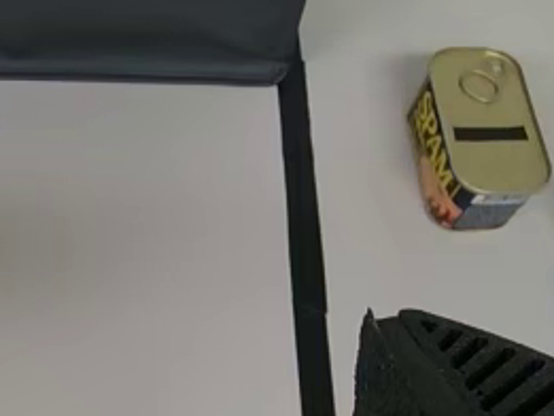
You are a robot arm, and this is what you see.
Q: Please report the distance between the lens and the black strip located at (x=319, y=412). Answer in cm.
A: 45.2 centimeters.
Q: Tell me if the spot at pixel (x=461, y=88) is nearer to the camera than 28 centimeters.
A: No.
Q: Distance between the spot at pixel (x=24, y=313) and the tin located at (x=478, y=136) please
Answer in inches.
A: 10.8 inches.
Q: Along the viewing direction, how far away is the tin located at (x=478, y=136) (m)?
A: 0.501 meters.
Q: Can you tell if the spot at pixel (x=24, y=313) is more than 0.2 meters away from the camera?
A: Yes.
